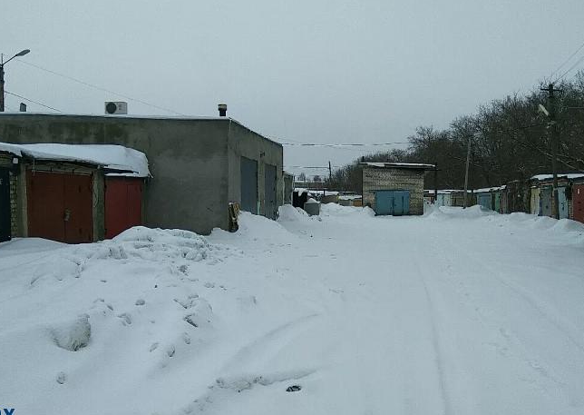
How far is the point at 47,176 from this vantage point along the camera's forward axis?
36.2 feet

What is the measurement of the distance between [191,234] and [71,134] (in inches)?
327

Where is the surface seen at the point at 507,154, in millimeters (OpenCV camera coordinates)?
(23980, -5851, 50650)

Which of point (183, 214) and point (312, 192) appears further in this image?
point (312, 192)

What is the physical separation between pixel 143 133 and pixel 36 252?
27.3 feet

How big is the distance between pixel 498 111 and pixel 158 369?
58.1 metres

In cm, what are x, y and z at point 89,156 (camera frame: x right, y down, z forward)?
(-580, -145, 1302)

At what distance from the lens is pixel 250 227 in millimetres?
15842

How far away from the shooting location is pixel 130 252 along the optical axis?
800 cm

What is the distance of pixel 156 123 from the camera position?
15.9 meters

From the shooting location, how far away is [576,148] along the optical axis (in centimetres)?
3386

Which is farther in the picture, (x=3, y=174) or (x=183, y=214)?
(x=183, y=214)

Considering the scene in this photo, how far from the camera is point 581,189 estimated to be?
942 inches

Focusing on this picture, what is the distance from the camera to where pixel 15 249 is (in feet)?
28.7

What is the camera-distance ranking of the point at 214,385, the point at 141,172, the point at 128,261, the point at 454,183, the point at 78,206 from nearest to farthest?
the point at 214,385 → the point at 128,261 → the point at 78,206 → the point at 141,172 → the point at 454,183

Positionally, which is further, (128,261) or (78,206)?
(78,206)

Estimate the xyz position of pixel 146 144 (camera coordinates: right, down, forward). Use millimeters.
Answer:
(-5094, -2186, 15929)

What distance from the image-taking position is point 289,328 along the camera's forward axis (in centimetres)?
596

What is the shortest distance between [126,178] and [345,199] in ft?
165

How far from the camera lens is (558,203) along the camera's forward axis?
25662 millimetres

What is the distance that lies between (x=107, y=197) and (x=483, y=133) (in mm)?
51584

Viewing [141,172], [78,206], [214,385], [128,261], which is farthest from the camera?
[141,172]

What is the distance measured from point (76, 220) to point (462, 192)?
56.3 m
